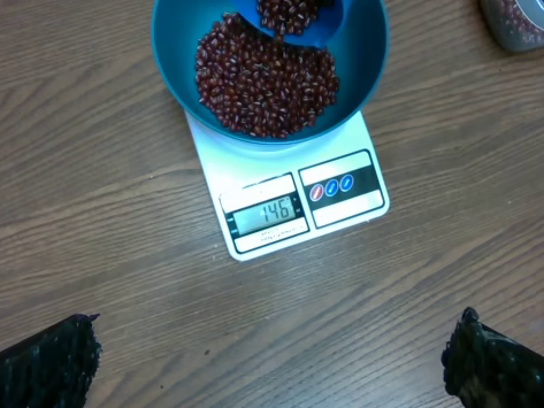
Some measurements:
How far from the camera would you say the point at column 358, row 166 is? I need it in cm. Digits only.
33.9
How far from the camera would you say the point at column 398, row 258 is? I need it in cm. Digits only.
35.2
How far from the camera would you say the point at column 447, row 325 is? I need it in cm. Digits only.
34.6
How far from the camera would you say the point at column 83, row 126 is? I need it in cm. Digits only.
35.4
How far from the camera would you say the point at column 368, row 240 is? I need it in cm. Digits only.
35.2
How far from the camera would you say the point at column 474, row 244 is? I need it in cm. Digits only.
35.6
